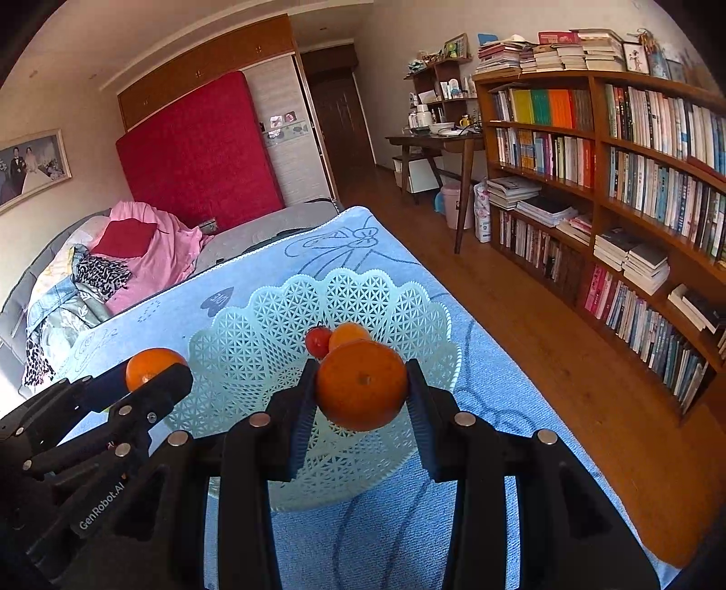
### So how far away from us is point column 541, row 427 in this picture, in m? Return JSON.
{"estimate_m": 0.14}

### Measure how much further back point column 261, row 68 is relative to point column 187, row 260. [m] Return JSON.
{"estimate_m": 0.53}

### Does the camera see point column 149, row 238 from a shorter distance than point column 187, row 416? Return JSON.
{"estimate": false}

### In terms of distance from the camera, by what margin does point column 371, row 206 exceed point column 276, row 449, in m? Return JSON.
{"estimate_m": 2.86}

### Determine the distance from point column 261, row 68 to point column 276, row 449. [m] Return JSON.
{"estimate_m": 3.55}

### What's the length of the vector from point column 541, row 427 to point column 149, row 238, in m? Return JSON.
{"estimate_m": 2.06}

